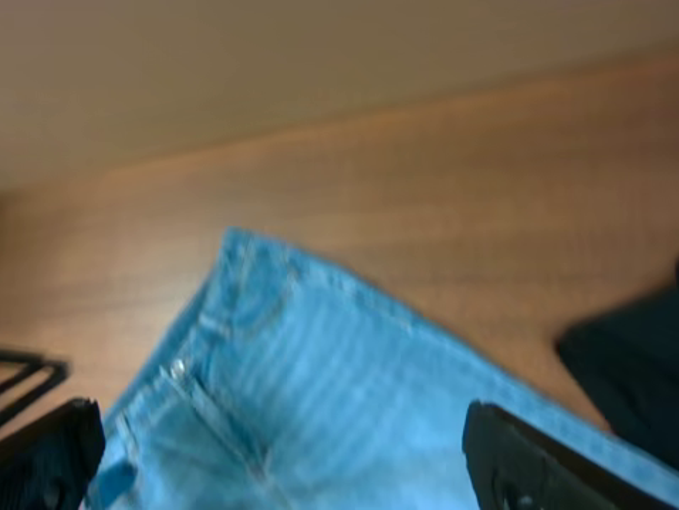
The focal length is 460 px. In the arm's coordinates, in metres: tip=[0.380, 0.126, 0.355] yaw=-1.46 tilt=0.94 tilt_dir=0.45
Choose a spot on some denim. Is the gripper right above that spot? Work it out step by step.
Denim: pixel (301, 394)
Where the gripper would land: (455, 457)
Offset right in the picture ≈ -0.145 m
Offset up in the picture ≈ 0.061 m
Picture right, in the arm's axes = (cos(yaw), sin(yaw)) = (cos(-1.46), sin(-1.46)) = (0.111, -0.994)
Picture up, in the arm's axes = (-sin(yaw), cos(yaw)) = (0.994, 0.111)
Move = offset right · picture right + offset up · picture up = -0.145 · (0.111, -0.994) + 0.061 · (0.994, 0.111) = (0.045, 0.151) m
New position = tip + move = (0.380, 0.126) + (0.045, 0.151) = (0.425, 0.277) m
Distance to move = √(0.045² + 0.151²) = 0.158 m
Lined up (within 0.02 m)? 0.158 ≥ 0.02, so no
